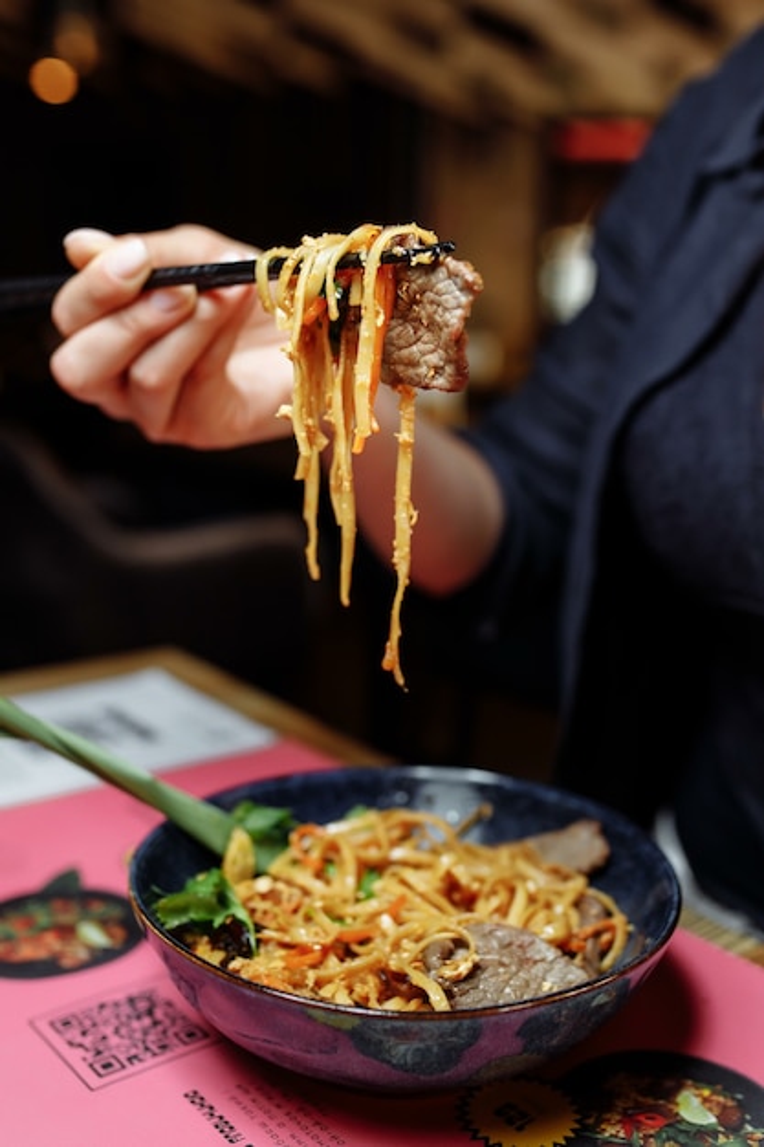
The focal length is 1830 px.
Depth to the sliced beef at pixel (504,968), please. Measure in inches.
roughly 24.7 in
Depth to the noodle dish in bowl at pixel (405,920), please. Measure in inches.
roughly 26.4 in
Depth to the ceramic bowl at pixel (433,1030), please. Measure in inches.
roughly 22.3 in
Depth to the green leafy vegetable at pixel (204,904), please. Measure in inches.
roughly 26.1 in
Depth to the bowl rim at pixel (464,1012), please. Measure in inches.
roughly 22.2 in
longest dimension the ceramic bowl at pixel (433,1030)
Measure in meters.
roughly 0.167 m
